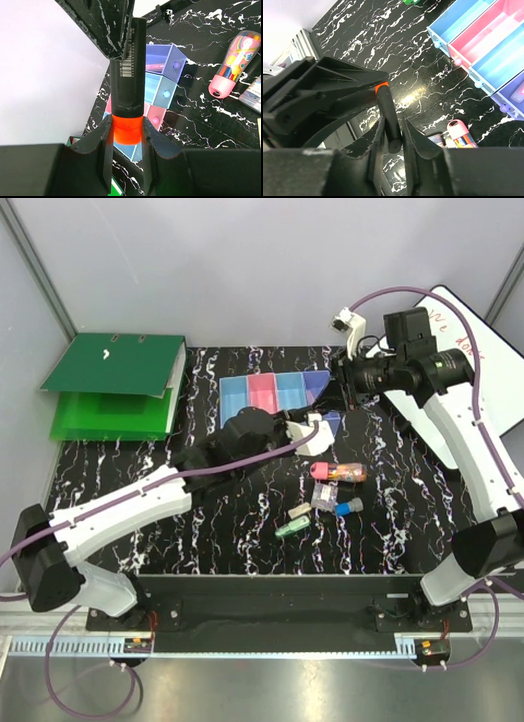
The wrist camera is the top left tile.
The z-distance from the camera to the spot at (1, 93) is 46.5 centimetres.
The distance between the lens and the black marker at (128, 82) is 11.6 centimetres.
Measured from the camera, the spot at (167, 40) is 47.6 centimetres away.
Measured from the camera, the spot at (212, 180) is 3.0 centimetres away.
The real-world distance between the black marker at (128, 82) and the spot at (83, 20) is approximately 4.9 centimetres.
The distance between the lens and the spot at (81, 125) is 69.0 centimetres.
